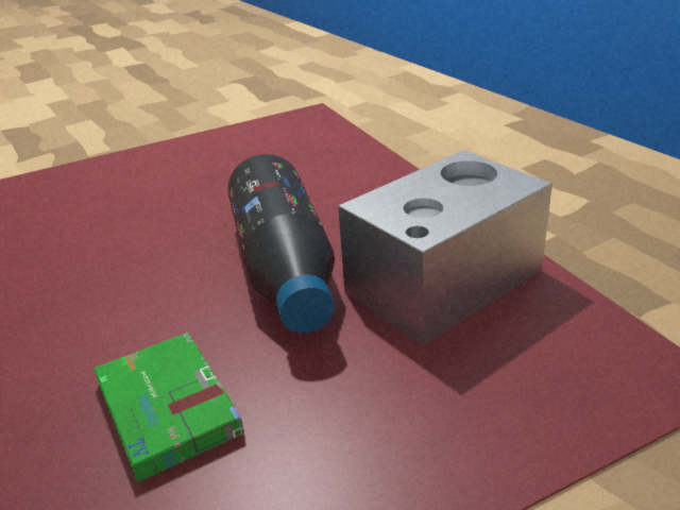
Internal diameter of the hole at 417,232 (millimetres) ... 13
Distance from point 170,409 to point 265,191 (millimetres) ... 157
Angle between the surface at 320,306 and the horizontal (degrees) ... 90
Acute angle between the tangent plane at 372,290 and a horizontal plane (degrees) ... 90
